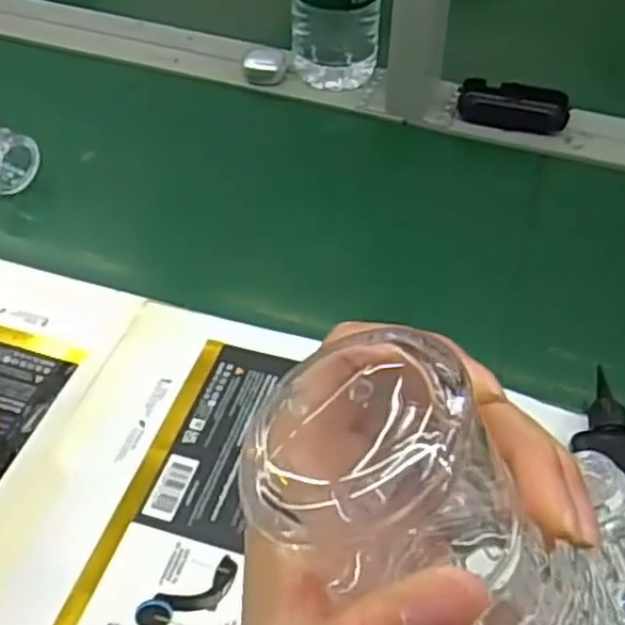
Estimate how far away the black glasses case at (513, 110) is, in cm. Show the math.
Opposite edges: (457, 99), (570, 115)
Actual size ≈ 11.7 cm
Size in the image = √((570 - 457)² + (115 - 99)²) = 114 px
Focal length ≈ 770 px
Distance = focal length · actual size / size in the image = 770 · 11.7 / 114 = 79.0 cm
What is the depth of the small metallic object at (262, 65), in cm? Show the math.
Opposite edges: (242, 66), (287, 66)
Actual size ≈ 4.8 cm
Size in the image = 287 - 242 = 45 px
Distance = focal length · actual size / size in the image = 770 · 4.8 / 45 = 82.1 cm
